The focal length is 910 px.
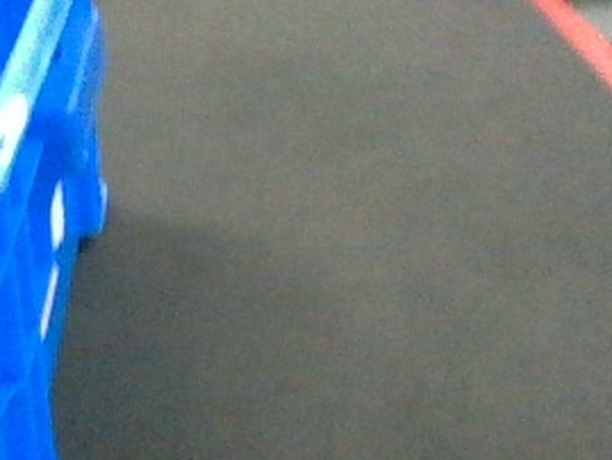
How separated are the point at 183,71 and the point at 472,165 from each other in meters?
0.262

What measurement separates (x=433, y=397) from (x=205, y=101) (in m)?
0.370

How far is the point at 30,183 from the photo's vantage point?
0.948ft

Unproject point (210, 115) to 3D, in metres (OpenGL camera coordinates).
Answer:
(-0.073, 0.086, -0.693)

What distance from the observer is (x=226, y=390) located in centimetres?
41.5

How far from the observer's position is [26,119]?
261mm

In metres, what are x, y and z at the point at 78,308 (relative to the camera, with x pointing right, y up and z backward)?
(-0.118, -0.040, -0.461)

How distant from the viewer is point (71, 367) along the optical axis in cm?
41.9

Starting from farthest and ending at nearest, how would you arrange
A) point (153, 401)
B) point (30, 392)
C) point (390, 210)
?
point (390, 210) > point (153, 401) > point (30, 392)

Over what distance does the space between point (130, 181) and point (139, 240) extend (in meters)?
0.079

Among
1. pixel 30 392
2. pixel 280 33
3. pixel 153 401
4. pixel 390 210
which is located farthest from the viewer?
pixel 280 33

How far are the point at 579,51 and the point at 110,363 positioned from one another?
581 millimetres

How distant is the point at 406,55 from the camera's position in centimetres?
82.8

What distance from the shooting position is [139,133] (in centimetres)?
66.0

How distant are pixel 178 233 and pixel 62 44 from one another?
21.0cm

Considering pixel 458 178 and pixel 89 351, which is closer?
pixel 89 351

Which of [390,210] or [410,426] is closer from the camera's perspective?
[410,426]

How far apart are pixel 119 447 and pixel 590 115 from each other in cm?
49.2

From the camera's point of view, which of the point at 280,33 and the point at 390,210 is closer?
the point at 390,210

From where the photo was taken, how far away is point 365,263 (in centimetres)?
52.2

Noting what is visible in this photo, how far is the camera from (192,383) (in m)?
0.417

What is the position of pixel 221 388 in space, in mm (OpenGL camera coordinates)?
(-39, -73, -416)

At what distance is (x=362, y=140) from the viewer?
2.201 ft
